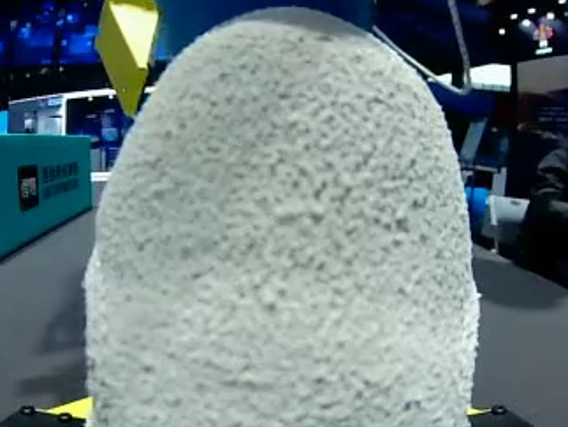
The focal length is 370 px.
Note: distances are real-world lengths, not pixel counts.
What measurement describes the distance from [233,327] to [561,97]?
193.00 inches

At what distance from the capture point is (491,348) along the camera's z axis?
20.2cm

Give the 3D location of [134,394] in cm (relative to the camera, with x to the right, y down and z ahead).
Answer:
(-2.0, 2.3, 4.2)

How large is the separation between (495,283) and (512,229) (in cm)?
151.2

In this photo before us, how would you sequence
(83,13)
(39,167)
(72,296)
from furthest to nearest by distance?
(83,13)
(39,167)
(72,296)

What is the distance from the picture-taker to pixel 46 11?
4.122 meters

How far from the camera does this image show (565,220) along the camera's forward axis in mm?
966

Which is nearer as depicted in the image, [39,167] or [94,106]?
[39,167]

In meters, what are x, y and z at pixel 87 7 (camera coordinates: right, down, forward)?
(-2.854, -3.153, 4.350)

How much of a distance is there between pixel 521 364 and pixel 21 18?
637.6 centimetres

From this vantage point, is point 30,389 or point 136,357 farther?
point 30,389

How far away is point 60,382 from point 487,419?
0.187 m

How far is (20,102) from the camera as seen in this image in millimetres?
4299

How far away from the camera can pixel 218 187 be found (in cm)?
4.8

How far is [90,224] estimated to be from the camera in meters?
0.516

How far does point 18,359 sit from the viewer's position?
16.2 centimetres

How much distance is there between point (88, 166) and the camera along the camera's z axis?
0.621m

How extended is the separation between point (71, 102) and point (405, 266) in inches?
222.73

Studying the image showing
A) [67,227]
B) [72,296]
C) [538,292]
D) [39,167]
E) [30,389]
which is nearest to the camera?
[30,389]

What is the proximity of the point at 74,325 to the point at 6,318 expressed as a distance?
61mm

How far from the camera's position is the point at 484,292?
303mm

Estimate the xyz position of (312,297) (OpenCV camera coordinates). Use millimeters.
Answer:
(3, 10, 44)
